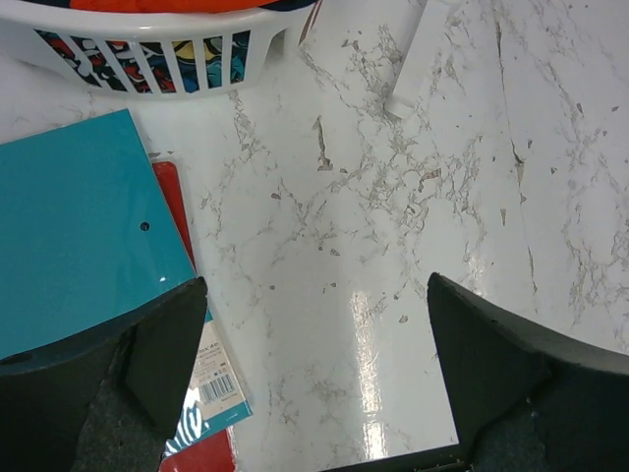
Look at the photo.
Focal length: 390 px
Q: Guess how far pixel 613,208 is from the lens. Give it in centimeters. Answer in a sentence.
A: From where the picture was taken, pixel 613,208 is about 49cm away.
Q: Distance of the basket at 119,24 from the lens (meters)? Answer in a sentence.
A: In camera coordinates, the basket at 119,24 has a depth of 0.24m.
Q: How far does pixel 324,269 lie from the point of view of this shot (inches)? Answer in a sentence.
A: The camera sees pixel 324,269 at a depth of 16in.
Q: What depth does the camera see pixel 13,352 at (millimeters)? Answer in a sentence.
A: From the lens, pixel 13,352 is about 317mm away.
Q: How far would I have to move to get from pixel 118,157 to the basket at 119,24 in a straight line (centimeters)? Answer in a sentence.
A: The actual distance between pixel 118,157 and the basket at 119,24 is close to 14cm.
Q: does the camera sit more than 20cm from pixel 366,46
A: Yep.
